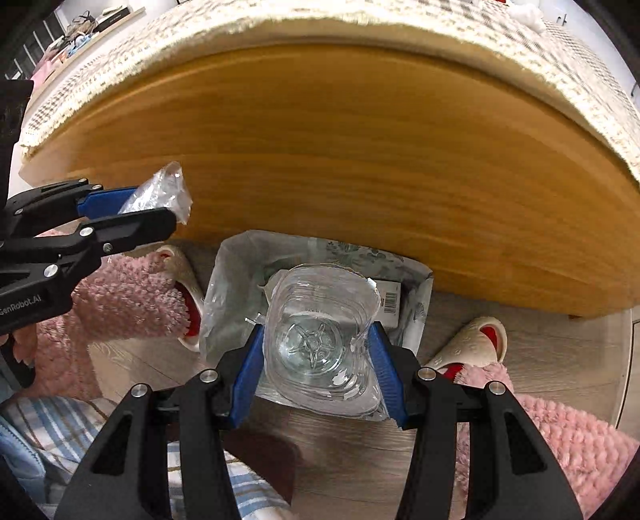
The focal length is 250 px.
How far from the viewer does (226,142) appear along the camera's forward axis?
0.525 feet

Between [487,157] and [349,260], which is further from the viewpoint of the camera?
[349,260]

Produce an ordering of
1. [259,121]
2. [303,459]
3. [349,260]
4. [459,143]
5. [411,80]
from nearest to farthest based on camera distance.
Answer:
[411,80] < [459,143] < [259,121] < [349,260] < [303,459]

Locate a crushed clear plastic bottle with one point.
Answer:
(320, 336)

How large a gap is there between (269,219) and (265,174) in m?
0.090

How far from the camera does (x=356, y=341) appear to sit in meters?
0.121

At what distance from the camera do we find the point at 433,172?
14.2 cm

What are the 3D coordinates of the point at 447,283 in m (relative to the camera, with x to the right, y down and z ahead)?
(0.201, 0.029, 0.349)

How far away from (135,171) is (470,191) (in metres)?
0.341

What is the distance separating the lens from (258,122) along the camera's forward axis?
135 millimetres

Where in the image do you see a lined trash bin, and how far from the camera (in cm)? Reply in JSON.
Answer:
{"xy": [232, 272], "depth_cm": 33.5}

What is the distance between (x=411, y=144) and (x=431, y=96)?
38mm

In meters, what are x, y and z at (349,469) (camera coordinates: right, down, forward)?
(0.061, 0.408, 0.364)

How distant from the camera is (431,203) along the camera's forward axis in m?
0.175

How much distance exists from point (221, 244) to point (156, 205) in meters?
0.215

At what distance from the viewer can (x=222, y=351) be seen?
31.1 centimetres

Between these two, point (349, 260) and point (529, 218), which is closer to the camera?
point (529, 218)

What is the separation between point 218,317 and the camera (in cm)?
30.8

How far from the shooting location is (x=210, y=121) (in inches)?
5.44
